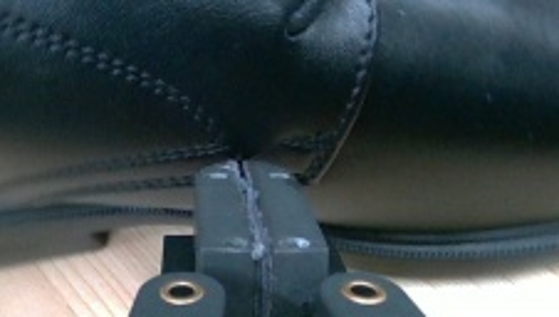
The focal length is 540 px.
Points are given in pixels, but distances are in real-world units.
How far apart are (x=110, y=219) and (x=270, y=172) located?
0.062 m

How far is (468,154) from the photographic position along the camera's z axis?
13.4cm

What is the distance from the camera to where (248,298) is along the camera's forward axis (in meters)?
0.079

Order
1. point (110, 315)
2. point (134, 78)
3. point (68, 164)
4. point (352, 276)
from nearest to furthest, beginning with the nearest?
point (352, 276), point (134, 78), point (68, 164), point (110, 315)

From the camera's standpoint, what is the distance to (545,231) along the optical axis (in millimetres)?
141

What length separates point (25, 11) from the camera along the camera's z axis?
0.087 metres

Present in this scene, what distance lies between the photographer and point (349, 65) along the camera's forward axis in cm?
12.0

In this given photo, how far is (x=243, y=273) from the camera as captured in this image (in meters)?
0.078

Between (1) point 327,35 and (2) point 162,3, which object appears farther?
(1) point 327,35

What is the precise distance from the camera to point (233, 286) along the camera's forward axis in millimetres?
78

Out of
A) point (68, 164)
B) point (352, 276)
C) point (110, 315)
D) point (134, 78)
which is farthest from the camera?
point (110, 315)

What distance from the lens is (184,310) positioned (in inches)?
2.60

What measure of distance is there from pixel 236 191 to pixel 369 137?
46mm

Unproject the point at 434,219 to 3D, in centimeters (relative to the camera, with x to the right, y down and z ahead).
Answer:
(3.7, 1.5, 13.7)

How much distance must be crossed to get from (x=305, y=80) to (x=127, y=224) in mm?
63

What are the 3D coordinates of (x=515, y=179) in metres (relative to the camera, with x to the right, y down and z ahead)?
(0.053, 0.005, 0.132)

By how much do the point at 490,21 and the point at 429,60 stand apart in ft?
0.047

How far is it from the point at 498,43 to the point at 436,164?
0.098 feet

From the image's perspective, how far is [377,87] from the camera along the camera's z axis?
0.404 feet

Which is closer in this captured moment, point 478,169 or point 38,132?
point 38,132

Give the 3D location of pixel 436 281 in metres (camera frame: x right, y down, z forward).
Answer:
(0.039, 0.031, 0.144)

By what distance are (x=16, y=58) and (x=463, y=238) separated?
0.371 feet

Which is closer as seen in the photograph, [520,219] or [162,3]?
[162,3]
